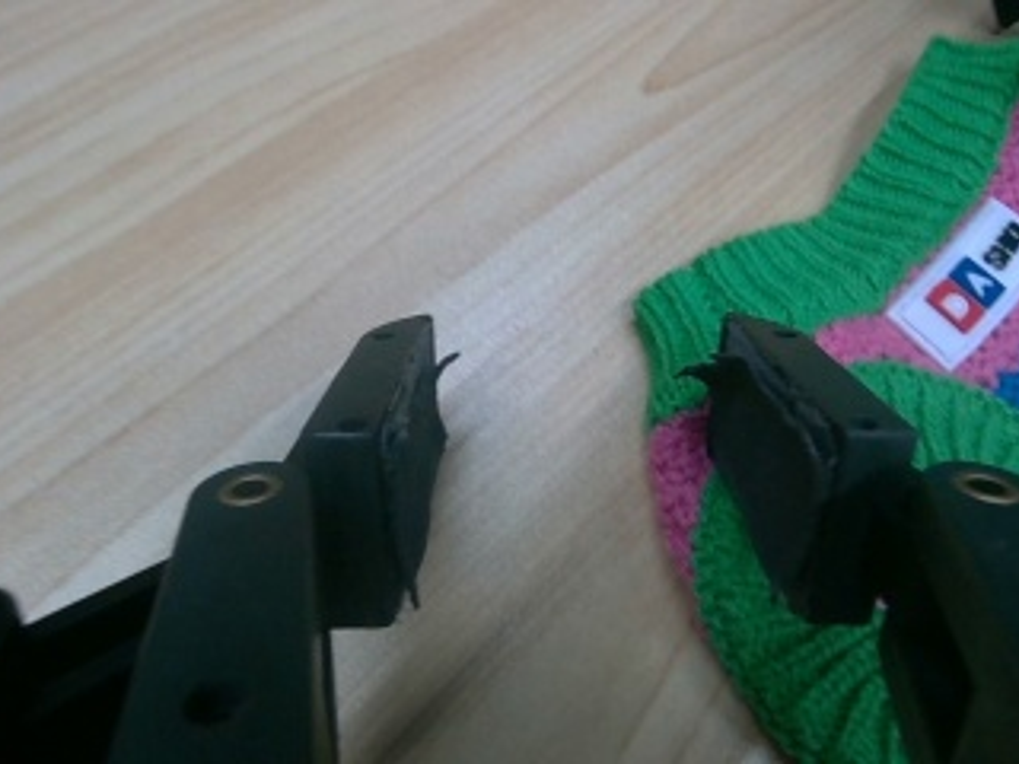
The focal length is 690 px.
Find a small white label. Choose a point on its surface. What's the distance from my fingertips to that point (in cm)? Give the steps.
Where the fingertips would meet: pixel (590, 394), depth ≈ 11.2 cm
Small white label: pixel (966, 294), depth ≈ 11.9 cm
Forward = object depth - fingertip depth = 11.9 - 11.2 = 0.7 cm
Right of the fingertips ≈ 6.6 cm
Down from the fingertips ≈ -1.7 cm
Total distance = √(forward² + right² + down²) = √(0.7² + 6.6² + (-1.7)²) = 6.9 cm
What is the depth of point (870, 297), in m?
0.12
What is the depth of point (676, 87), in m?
0.15
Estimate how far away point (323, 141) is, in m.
0.14
